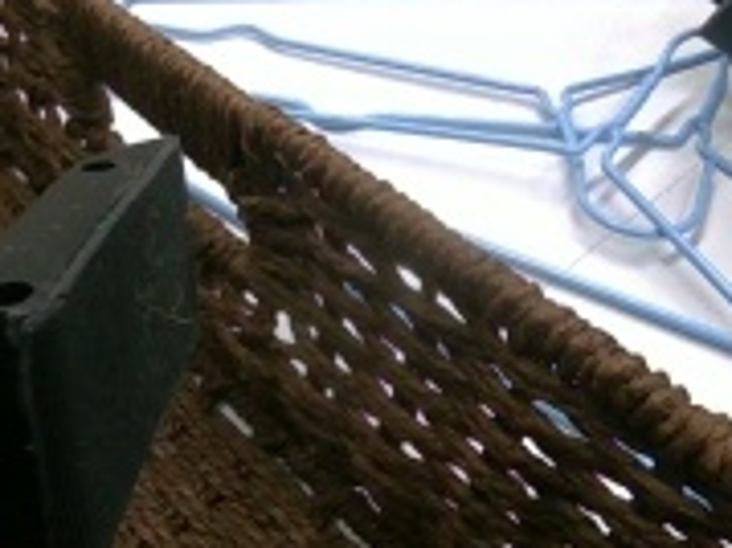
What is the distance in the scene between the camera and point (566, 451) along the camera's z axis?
154 millimetres

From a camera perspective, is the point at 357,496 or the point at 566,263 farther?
the point at 566,263

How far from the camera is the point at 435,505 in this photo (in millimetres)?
196

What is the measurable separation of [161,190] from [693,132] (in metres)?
0.32

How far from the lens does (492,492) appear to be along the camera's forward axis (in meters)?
0.18

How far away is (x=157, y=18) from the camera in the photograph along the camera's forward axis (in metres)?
0.44

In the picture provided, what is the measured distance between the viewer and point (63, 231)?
87 millimetres

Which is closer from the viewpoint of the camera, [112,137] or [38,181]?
[112,137]

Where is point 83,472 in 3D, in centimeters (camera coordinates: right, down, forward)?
(-2.5, 1.8, 8.1)

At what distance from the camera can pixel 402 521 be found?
0.725ft

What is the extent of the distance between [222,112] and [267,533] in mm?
115

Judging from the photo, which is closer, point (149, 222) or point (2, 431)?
point (2, 431)

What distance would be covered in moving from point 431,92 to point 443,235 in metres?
0.25

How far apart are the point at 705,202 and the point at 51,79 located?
23.8cm

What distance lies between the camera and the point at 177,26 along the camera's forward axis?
0.43 m

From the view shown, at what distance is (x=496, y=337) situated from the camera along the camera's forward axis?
156 mm

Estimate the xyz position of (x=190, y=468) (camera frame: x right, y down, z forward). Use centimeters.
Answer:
(-5.0, 5.6, 25.9)

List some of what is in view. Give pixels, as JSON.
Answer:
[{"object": "hangers", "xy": [639, 124]}]
